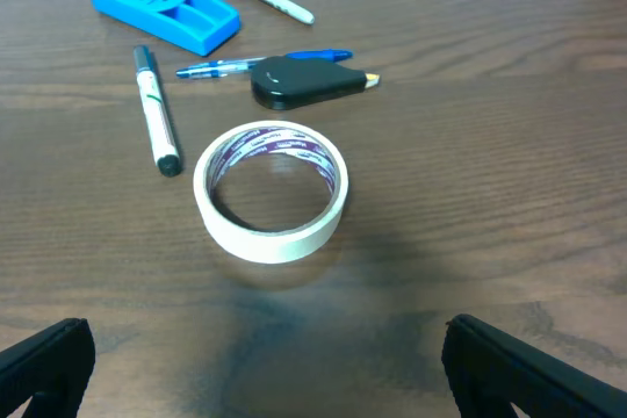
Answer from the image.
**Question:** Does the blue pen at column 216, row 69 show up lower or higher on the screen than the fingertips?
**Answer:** higher

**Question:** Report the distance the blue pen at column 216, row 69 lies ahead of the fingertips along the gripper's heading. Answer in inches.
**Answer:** 9.8 inches

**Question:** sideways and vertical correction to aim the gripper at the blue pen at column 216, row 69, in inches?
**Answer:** 1.6 inches to the left, then 1.8 inches up

